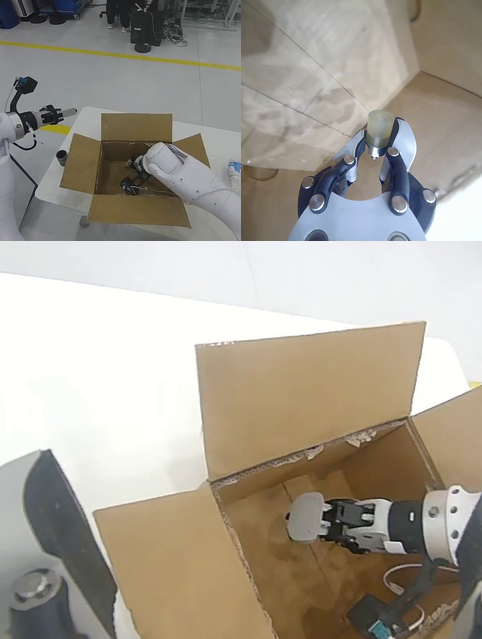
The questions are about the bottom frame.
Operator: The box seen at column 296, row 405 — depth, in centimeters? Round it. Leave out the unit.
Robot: 40
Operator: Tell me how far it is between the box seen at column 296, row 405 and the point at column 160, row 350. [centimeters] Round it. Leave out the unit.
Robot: 28
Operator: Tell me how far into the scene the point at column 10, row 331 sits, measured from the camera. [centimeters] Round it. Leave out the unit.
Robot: 52
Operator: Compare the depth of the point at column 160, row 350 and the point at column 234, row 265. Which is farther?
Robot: point at column 234, row 265
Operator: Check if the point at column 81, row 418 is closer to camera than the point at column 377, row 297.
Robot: yes
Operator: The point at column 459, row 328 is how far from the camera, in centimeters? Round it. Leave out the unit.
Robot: 233
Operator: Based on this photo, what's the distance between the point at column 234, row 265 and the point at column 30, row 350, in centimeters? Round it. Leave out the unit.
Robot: 133
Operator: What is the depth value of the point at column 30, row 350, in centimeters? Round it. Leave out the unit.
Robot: 52
